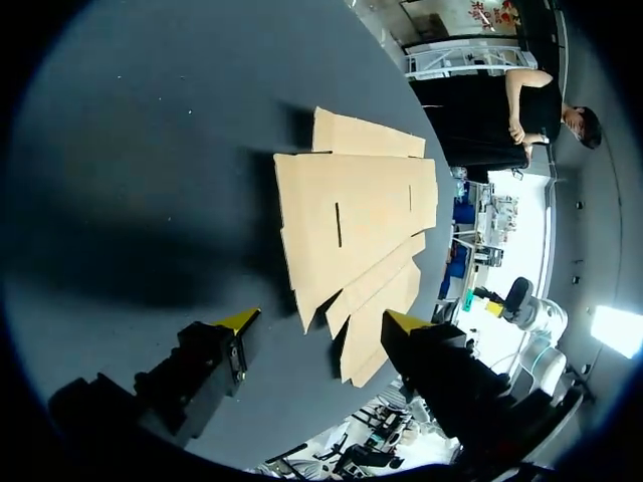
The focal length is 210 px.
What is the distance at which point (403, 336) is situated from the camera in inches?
3.12

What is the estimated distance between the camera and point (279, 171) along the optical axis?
0.441 feet

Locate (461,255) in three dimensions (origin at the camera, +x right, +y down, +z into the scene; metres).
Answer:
(2.811, 0.402, 3.645)

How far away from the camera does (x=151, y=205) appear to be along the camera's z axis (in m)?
0.088

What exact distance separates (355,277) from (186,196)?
0.189 meters

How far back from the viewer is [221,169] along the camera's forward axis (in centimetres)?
11.8

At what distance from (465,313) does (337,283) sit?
4.626m

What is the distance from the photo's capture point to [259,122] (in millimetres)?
131

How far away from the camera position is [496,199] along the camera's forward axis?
3479mm

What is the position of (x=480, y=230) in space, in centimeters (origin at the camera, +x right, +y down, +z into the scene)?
(310.5, -10.6, 335.0)

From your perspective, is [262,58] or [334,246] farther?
[334,246]

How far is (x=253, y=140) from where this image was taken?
0.130 meters

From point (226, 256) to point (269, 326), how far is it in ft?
0.234

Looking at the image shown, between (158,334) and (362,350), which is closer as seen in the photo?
(158,334)

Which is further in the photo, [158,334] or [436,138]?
[436,138]

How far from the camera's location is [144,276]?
88 mm

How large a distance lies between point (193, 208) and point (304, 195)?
0.086 metres

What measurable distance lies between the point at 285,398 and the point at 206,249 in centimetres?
18.3

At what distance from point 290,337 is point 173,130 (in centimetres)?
18.7

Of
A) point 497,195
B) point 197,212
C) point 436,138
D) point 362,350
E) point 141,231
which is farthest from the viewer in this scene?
point 497,195

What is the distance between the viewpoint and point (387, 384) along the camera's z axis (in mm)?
439

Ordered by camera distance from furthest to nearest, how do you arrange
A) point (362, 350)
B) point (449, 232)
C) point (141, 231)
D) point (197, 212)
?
point (449, 232), point (362, 350), point (197, 212), point (141, 231)

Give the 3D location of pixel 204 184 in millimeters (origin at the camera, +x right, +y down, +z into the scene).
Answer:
(-72, -31, 111)
